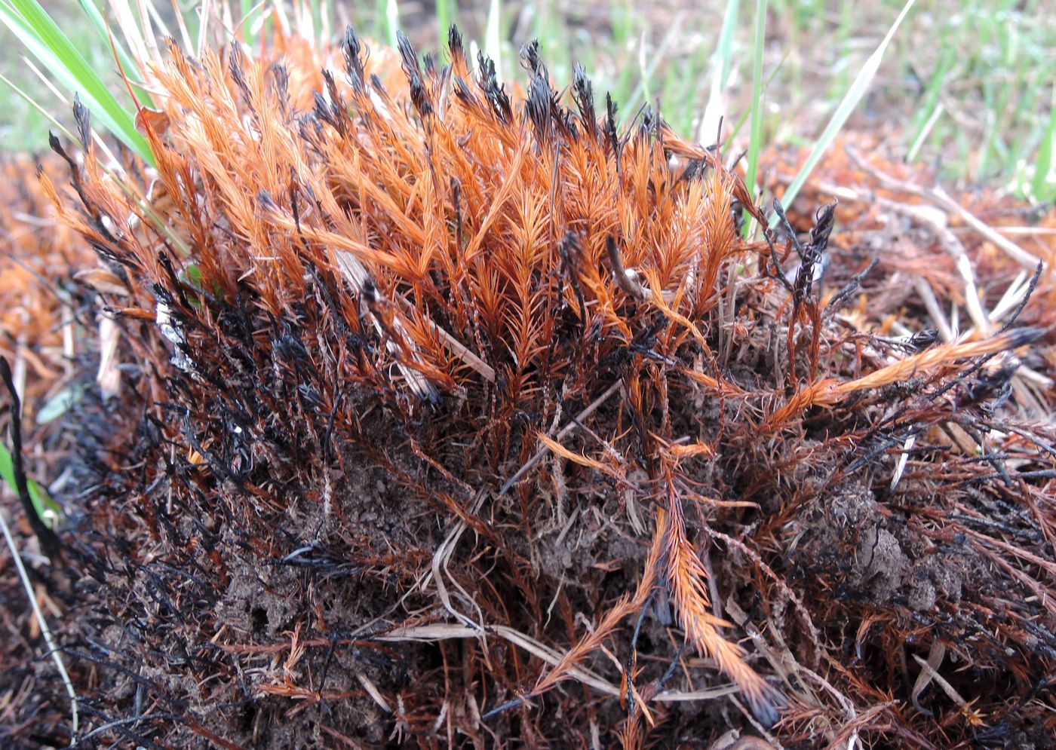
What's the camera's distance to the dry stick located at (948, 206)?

approximately 0.171 m

